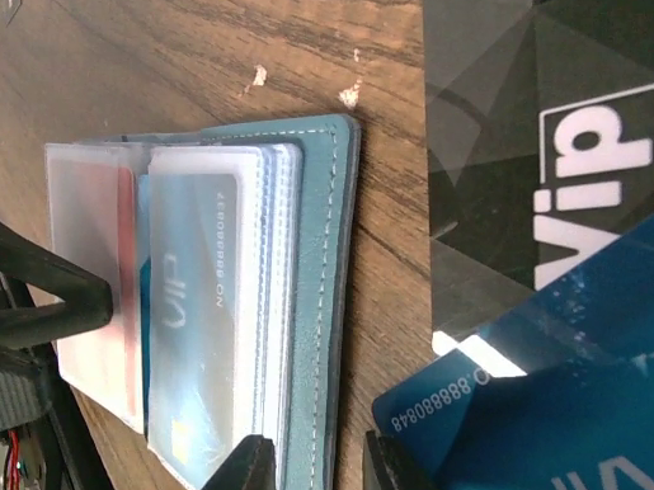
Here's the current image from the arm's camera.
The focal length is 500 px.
**To back away from the loose blue card located at 567,476, should the gripper move toward the right or left side of the image?**
Left.

**A scan reads the image's pixels row by row starting from the bottom. Which does it reach first, the loose blue card located at 567,476 or the black VIP card located at 541,108?**
The loose blue card.

**If we cropped this photo down to only its right half, would the black VIP card located at 541,108 still be in it?**
Yes.

